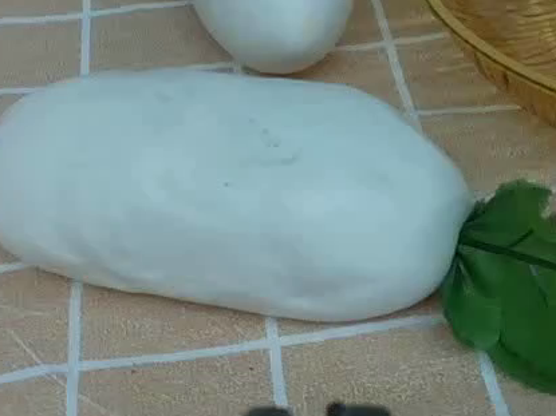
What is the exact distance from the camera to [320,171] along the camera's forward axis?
10.48 inches

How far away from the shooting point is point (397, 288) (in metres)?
0.27

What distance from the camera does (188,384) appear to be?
0.28 m

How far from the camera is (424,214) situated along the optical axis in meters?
0.27

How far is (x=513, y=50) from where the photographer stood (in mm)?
363

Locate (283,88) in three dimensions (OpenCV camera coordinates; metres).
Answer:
(0.001, -0.028, 0.288)

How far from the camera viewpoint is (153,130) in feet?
0.91

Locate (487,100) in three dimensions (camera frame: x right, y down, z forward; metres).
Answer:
(0.061, -0.031, 0.352)

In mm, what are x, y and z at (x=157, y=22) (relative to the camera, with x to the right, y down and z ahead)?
(-40, -62, 401)

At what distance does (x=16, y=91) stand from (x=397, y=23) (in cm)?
12.2

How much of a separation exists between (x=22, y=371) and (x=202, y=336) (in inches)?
1.73

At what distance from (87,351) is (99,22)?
147 millimetres

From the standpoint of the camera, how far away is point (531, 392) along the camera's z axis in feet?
0.89

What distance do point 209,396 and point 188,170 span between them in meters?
0.05

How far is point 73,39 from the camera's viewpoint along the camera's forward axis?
39.7cm

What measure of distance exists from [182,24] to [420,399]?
0.17 meters

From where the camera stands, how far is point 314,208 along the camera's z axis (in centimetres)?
26.5

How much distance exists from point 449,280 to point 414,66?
0.11m
